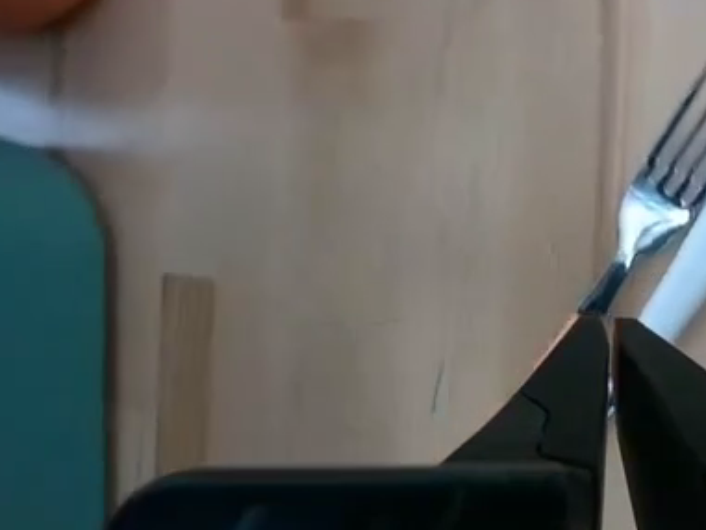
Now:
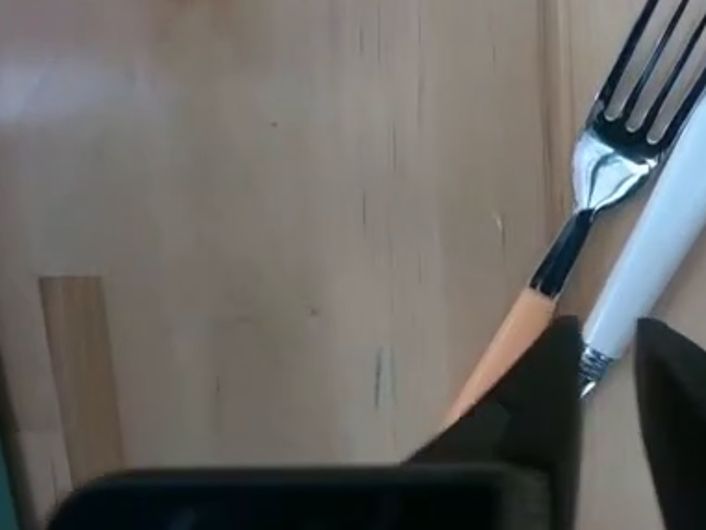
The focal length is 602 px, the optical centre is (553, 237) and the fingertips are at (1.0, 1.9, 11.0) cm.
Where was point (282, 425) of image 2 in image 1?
[345, 424]
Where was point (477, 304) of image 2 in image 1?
[529, 326]
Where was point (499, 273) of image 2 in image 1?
[552, 301]
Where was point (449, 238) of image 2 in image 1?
[512, 268]
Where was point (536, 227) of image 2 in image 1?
[585, 266]
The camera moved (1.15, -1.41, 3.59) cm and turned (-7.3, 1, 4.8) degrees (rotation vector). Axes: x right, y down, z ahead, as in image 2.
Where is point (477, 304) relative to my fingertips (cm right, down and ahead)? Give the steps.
Same point in image 1: (529, 326)
Lens distortion: small
Corrected for the turn = (529, 326) rotated by (7.3, -1, -4.8) degrees = (523, 251)
Parallax in y = 251 − 304 = -53 px
Pixels from centre = 251 − 237 = 14 px
Depth = (focal length × move down − pixels from centre × move ahead) ÷ parallax = (602 × (-1.41) − 14 × 3.59) ÷ (-53) = (-848.82 − 50.26) ÷ (-53) = -899.08 ÷ (-53) = 17.0 cm
Right of the camera = (x − centre x) × depth ÷ focal length = (477 − 553) × 17.0 ÷ 602 = -2.1 cm
Down from the camera = (y − centre y) × depth ÷ focal length = (304 − 237) × 17.0 ÷ 602 = 1.9 cm
Offset = (right, down, depth) − fingertips = (-2.1, 1.9, 17.0) − (1.0, 1.9, 11.0) = (-3.1, 0.0, 6.0) cm
Between the fingers? no
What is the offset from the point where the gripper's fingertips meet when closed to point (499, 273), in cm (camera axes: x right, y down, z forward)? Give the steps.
Same point in image 1: (552, 301)
Lens distortion: small
Corrected for the turn = (552, 301) rotated by (7.3, -1, -4.8) degrees = (544, 224)
Parallax in y = 224 − 273 = -49 px
Pixels from centre = 224 − 237 = -13 px
Depth = (focal length × move down − pixels from centre × move ahead) ÷ parallax = (602 × (-1.41) − (-13) × 3.59) ÷ (-49) = (-848.82 − (-46.67)) ÷ (-49) = -802.15 ÷ (-49) = 16.4 cm
Right of the camera = (x − centre x) × depth ÷ focal length = (499 − 553) × 16.4 ÷ 602 = -1.5 cm
Down from the camera = (y − centre y) × depth ÷ focal length = (273 − 237) × 16.4 ÷ 602 = 1.0 cm
Offset = (right, down, depth) − fingertips = (-1.5, 1.0, 16.4) − (1.0, 1.9, 11.0) = (-2.5, -0.9, 5.4) cm
Between the fingers? no
